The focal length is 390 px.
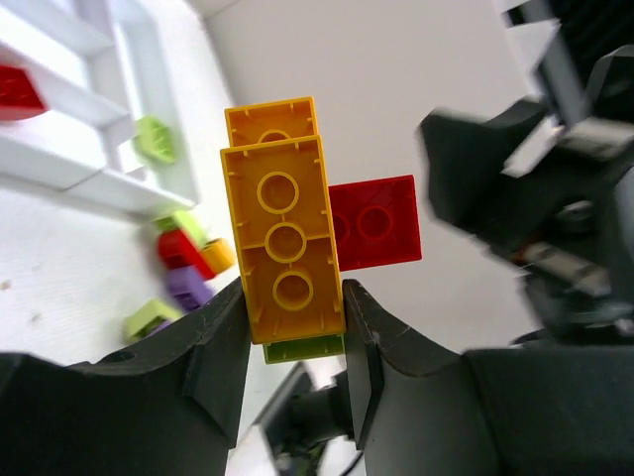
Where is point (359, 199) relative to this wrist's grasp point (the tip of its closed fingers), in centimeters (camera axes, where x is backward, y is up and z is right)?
(-0.4, 3.3, 2.2)

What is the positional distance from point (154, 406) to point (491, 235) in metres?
0.208

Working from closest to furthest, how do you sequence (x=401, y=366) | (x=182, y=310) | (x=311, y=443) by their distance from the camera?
(x=401, y=366) → (x=182, y=310) → (x=311, y=443)

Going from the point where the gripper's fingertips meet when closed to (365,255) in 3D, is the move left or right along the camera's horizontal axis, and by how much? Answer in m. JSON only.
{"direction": "right", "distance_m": 0.024}

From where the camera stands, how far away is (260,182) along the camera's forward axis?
12.2 cm

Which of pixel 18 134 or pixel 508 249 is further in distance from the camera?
pixel 18 134

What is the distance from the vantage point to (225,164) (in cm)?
12.4

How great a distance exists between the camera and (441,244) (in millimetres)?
758

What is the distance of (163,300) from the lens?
36.9cm

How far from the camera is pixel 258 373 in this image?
494mm

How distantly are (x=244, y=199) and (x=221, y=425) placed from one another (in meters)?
0.069

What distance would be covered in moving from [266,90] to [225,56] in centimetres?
12.6

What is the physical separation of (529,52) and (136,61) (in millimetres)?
1287

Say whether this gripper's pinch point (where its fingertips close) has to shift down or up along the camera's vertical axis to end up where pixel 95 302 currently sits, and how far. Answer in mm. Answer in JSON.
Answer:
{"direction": "down", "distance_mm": 29}

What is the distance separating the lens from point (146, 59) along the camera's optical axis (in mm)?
462

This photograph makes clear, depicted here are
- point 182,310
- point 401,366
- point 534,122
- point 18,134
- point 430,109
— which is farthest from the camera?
point 430,109

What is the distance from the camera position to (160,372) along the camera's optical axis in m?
0.062

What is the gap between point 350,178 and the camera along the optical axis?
2.593ft

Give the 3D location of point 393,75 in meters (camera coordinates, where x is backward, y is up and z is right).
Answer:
(-0.757, 0.329, 0.147)

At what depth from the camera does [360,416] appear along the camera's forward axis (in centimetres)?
9.3

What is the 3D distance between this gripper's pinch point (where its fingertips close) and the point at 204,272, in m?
0.261

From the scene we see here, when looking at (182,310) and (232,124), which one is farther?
(182,310)

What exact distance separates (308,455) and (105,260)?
37.0cm

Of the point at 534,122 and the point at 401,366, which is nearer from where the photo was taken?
the point at 401,366

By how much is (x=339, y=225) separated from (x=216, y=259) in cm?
26.4

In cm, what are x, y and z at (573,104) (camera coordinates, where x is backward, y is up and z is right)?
(-278.5, 100.8, 184.8)

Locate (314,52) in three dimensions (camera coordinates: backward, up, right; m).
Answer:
(-0.790, 0.392, -0.009)
